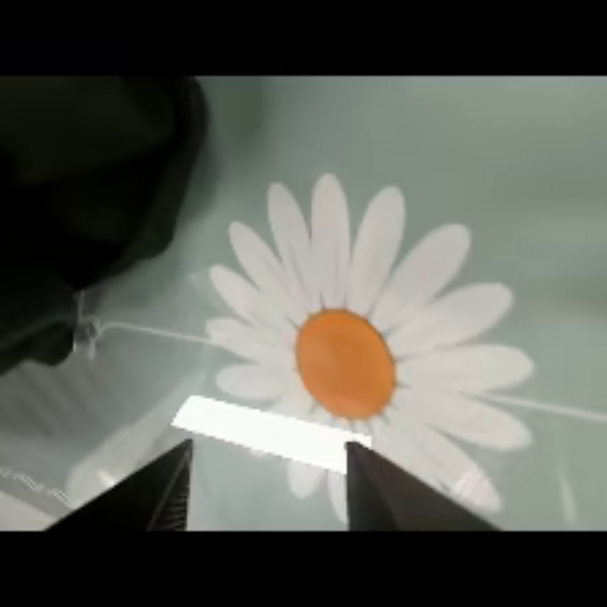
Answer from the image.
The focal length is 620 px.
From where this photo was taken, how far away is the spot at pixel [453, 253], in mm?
179
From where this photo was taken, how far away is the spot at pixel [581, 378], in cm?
17
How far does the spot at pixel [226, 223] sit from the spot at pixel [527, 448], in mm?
126
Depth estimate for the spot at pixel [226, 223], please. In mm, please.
227
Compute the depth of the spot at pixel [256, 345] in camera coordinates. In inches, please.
9
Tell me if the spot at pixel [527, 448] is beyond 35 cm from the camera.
no
